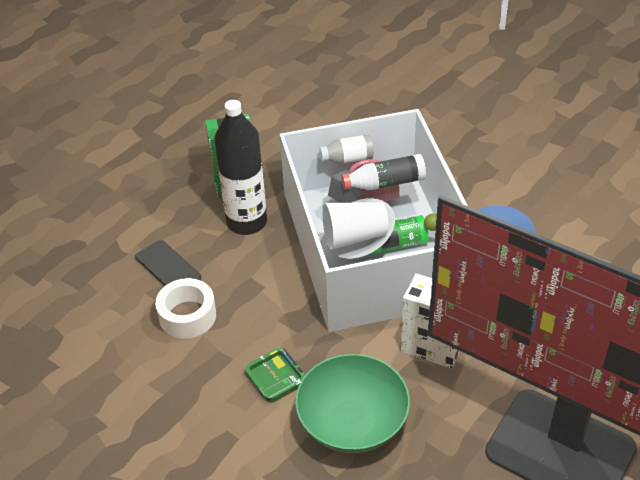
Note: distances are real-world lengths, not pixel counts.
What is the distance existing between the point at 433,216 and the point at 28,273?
2.733 ft

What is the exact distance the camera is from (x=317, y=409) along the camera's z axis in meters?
1.725

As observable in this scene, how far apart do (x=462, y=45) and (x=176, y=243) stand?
955mm

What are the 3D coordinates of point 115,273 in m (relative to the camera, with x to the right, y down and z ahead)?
(-0.417, 0.068, 1.986)

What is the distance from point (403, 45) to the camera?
2507mm

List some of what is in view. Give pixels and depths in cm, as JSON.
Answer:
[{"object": "tray", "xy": [274, 374], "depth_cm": 179.3}, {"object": "cup", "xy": [353, 222], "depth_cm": 185.3}]

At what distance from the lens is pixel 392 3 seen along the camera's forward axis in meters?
2.644

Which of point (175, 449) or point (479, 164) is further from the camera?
point (479, 164)

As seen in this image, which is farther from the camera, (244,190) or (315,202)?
(315,202)

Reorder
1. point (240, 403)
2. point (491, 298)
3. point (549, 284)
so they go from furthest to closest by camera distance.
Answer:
point (240, 403) > point (491, 298) > point (549, 284)

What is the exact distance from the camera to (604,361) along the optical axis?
1454 millimetres

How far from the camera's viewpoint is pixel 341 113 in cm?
232.2

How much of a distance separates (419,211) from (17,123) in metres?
0.997

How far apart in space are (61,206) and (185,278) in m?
0.372

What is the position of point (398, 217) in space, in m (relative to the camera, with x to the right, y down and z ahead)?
(0.167, -0.048, 2.068)

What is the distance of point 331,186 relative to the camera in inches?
78.53

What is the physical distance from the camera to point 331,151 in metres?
2.014

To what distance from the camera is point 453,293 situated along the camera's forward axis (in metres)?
1.554
